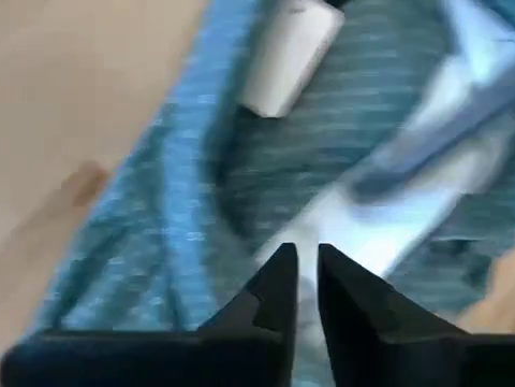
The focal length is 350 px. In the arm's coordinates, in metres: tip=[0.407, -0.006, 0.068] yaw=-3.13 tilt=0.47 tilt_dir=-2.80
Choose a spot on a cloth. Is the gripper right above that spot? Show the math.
Cloth: pixel (225, 170)
Spot straight below the gripper: (238, 216)
Offset right in the image: about -0.004 m
Offset up in the image: about 0.021 m
Image right, in the arm's axes = (cos(yaw), sin(yaw)) = (cos(-3.13), sin(-3.13)) = (-1.000, -0.012)
Image up, in the arm's axes = (-sin(yaw), cos(yaw)) = (0.012, -1.000)
Move = offset right * image right + offset up * image up = -0.004 * (-1.000, -0.012) + 0.021 * (0.012, -1.000) = (0.004, -0.021) m
Target = tip + move = (0.407, -0.006) + (0.004, -0.021) = (0.411, -0.027) m
Distance to move = sqrt(0.004^2 + (-0.021)^2) = 0.021 m
Lined up (within 0.02 m)? 0.021 >= 0.02, so no
